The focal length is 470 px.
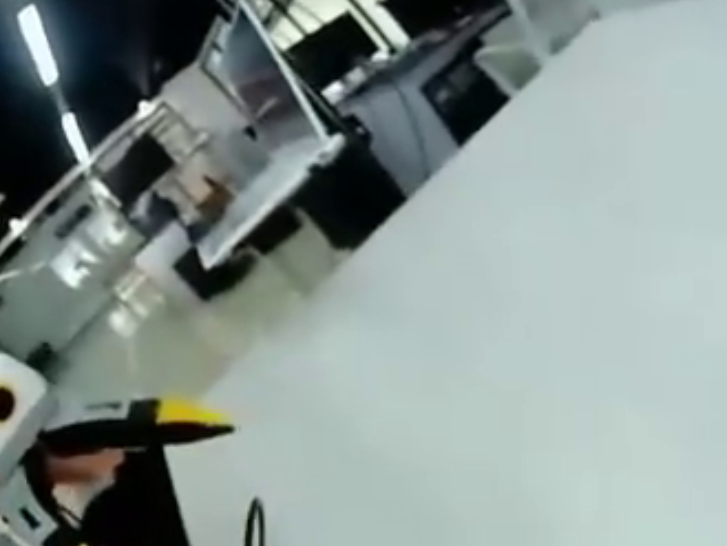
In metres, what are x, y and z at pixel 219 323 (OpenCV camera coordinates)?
(-1.046, 0.368, 3.286)

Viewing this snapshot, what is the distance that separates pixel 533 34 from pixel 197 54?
14.462ft

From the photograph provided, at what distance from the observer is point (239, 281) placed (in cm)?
345.4

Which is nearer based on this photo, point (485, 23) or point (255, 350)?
point (255, 350)

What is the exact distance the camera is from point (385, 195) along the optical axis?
31.67 inches

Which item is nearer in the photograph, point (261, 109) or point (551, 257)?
point (551, 257)

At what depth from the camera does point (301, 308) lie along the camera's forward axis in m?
0.56

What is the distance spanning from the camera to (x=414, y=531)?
0.23 meters

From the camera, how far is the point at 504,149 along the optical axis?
0.59 meters

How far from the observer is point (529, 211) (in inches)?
16.99

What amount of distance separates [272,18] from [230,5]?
400.1 cm

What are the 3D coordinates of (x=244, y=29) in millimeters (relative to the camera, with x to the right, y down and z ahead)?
(-155, -371, 620)

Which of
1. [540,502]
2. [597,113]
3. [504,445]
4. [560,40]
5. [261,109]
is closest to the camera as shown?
[540,502]

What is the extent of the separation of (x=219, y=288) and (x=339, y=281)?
10.454ft

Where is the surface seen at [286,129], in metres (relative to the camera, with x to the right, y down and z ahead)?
(-0.115, -0.234, 0.727)

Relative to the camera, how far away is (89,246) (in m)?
4.23

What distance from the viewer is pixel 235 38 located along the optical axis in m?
0.68

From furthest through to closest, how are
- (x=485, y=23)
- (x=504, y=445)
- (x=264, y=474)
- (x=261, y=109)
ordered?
(x=485, y=23)
(x=261, y=109)
(x=264, y=474)
(x=504, y=445)

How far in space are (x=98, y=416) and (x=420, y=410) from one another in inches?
8.41

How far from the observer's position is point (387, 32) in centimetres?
352.4

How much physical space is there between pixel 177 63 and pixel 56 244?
2.44 meters

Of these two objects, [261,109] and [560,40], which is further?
[560,40]

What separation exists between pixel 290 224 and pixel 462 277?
3.21m
